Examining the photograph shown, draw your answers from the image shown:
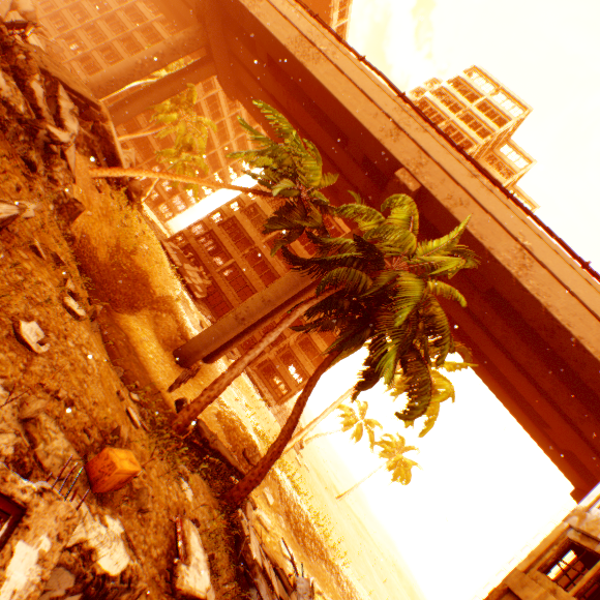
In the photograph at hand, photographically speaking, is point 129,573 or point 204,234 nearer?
point 129,573

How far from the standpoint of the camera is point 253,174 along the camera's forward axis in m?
14.4

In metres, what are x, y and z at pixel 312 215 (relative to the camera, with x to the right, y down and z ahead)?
(0.55, -3.69, 14.25)

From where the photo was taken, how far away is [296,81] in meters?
23.8

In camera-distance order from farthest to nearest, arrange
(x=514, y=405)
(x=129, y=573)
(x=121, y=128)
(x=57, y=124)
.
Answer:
(x=121, y=128) > (x=514, y=405) > (x=57, y=124) > (x=129, y=573)

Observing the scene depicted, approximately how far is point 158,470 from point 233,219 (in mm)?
34796

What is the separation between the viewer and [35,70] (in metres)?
9.24

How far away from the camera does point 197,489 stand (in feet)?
25.4

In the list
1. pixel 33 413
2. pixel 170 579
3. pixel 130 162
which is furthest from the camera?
pixel 130 162

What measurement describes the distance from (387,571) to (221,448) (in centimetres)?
4769

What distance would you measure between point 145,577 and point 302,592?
4.22 metres

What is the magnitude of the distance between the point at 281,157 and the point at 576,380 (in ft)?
67.8

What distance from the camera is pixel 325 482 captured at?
40.1 m

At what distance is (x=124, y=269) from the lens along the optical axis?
59.4 feet

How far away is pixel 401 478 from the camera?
43.2 metres

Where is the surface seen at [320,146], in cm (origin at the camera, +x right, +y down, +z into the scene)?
(162, -1261, 2665)

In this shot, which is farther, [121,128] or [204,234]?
[121,128]

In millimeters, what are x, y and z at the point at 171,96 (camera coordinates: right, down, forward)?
(-12489, -19723, 31127)

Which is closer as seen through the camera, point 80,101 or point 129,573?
point 129,573

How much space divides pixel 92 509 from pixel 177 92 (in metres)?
36.7

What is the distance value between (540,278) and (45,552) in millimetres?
21047

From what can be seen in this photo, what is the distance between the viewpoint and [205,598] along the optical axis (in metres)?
5.21

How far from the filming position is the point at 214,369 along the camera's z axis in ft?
78.5
